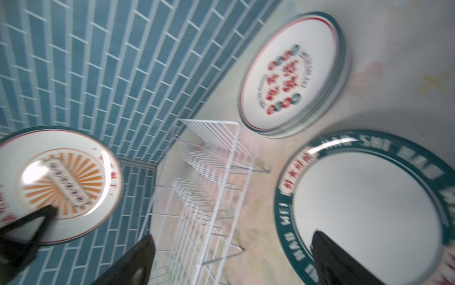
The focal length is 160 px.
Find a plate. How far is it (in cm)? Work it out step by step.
Position in the image: (60, 170)
Edges: (61, 128), (61, 242)
Apparent size = 242 - 128 = 114 px
Real size ≈ 17.2 cm
Distance from the camera = focal length * real size / apparent size = 160 * 17.2 / 114 = 24.1 cm
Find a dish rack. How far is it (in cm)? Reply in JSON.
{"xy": [192, 226], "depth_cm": 48.9}
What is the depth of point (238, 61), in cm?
51.6
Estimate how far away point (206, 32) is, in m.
0.486
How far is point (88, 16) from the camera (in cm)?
41.9
